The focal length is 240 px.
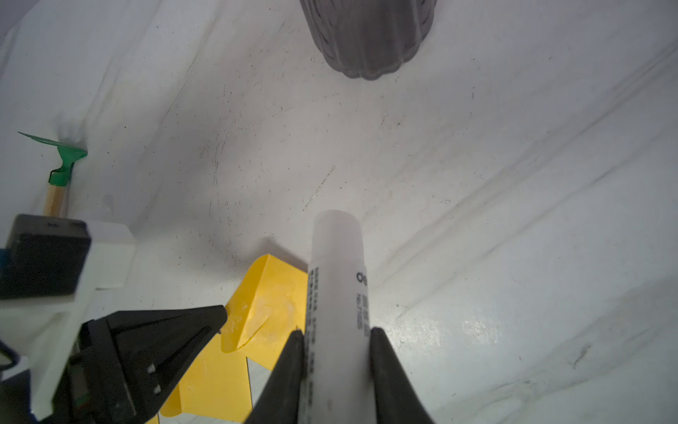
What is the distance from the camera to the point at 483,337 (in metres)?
0.200

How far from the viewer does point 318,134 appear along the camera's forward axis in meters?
0.241

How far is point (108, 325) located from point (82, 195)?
0.314m

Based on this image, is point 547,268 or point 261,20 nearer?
point 547,268

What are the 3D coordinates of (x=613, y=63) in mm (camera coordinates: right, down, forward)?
(200, -96, 170)

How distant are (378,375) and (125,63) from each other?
45.4cm

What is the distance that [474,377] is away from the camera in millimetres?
203

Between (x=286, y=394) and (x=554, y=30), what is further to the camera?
(x=554, y=30)

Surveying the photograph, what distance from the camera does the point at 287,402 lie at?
60 mm

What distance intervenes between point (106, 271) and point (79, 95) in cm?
39.2

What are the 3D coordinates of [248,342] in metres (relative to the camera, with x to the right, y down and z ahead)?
(-0.074, 0.108, 0.204)

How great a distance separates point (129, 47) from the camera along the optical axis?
0.320 meters

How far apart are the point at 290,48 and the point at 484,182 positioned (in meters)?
0.223

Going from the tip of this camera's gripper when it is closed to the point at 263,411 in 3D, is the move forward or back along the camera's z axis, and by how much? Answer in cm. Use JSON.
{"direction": "back", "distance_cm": 3.9}

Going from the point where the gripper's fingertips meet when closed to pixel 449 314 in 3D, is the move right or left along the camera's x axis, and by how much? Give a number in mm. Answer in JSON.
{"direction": "right", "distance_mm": 100}

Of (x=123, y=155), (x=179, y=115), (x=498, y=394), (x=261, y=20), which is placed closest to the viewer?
(x=498, y=394)

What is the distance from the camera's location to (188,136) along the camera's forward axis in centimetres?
29.3

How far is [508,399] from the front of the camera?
0.196 m

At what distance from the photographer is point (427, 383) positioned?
21.5cm

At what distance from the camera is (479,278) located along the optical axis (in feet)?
0.656

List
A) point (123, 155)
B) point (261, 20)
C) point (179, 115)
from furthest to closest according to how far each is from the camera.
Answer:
point (123, 155) → point (179, 115) → point (261, 20)

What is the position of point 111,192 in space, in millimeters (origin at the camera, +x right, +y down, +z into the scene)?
(-320, -20, 340)

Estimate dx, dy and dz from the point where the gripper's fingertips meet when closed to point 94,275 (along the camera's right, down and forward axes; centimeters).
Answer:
(-12.9, -1.6, 3.2)

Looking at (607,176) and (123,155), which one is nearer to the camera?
(607,176)

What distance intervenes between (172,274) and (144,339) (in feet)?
0.533

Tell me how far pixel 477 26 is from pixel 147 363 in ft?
1.130

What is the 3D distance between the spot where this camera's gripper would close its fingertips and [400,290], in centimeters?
14.0
